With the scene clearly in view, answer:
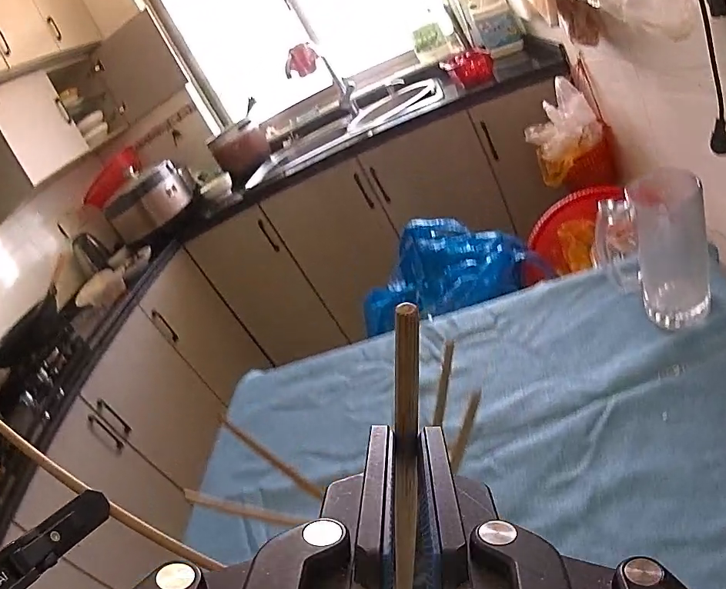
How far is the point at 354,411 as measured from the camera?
22.23 inches

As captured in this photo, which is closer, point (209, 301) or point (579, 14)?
point (579, 14)

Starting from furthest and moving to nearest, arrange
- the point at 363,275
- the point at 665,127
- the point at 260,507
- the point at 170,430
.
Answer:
the point at 363,275
the point at 170,430
the point at 665,127
the point at 260,507

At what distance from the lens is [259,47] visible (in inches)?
71.29

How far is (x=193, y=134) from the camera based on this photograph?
1.941 metres

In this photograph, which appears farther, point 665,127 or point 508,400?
point 665,127

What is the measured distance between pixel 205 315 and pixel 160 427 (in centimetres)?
49.8

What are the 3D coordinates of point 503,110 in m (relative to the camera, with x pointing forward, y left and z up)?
(1.285, -0.406, 0.552)

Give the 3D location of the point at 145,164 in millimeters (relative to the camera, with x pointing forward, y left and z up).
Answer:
(2009, 1033, 615)

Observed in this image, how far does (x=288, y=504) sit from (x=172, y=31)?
2.043 meters

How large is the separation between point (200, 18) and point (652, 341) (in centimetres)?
209.2

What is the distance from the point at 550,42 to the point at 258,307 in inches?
54.88

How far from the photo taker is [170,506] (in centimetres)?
117.4

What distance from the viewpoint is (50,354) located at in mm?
1202

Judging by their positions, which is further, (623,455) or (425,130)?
(425,130)

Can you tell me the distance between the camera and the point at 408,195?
147.4 centimetres

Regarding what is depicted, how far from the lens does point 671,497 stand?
0.970 ft

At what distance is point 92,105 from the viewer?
1.784 meters

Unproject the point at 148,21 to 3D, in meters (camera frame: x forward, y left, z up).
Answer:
(1.646, 0.947, 1.185)

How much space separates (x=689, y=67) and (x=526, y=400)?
0.554m

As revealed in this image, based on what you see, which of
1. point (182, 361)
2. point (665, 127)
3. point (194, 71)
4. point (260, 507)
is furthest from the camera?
point (194, 71)

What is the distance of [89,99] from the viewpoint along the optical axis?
1.762 m

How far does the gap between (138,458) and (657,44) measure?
58.93 inches
